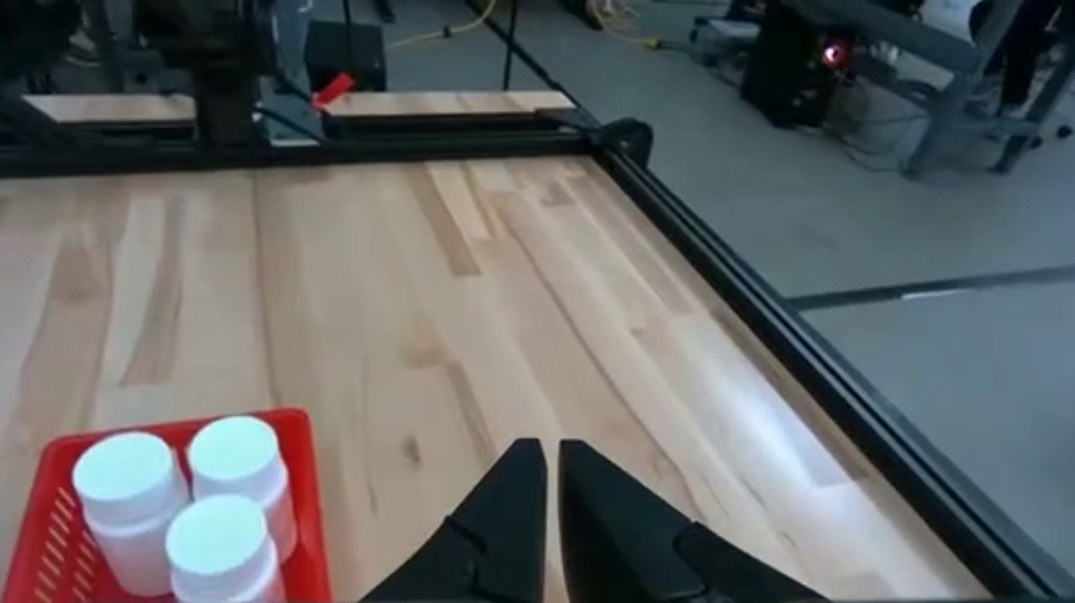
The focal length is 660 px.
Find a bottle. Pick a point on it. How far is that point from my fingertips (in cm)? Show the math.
Where the fingertips would meet: pixel (566, 472), depth ≈ 10.9 cm
Bottle: pixel (129, 484), depth ≈ 26.0 cm
Forward = object depth - fingertip depth = 26.0 - 10.9 = 15.1 cm
Right of the fingertips ≈ -15.8 cm
Down from the fingertips ≈ 3.1 cm
Total distance = √(forward² + right² + down²) = √(15.1² + (-15.8)² + 3.1²) = 22.1 cm
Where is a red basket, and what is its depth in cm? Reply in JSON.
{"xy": [61, 579], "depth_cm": 27.0}
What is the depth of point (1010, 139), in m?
3.17
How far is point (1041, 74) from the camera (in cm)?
319.0
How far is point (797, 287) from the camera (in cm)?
218.9
